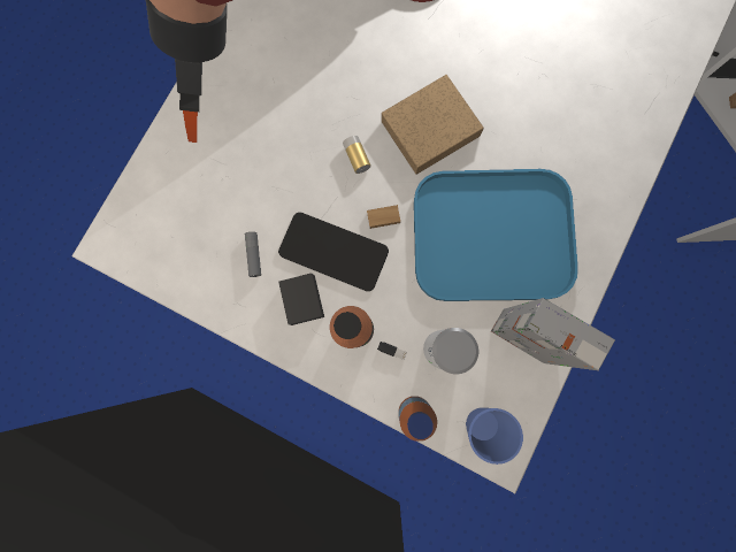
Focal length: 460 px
Question: What's the range from the camera to the cup @ (x=493, y=435) (m)? Round it.
Answer: 0.63

Question: What's the range from the camera to the bottle @ (x=416, y=419) (m)? Round it.
Answer: 0.54

Question: What's the range from the camera to the can @ (x=451, y=350) (m)? Round it.
Answer: 0.52

Question: What's the range from the camera to the point at (x=464, y=219) (m)? Round it.
Answer: 0.68

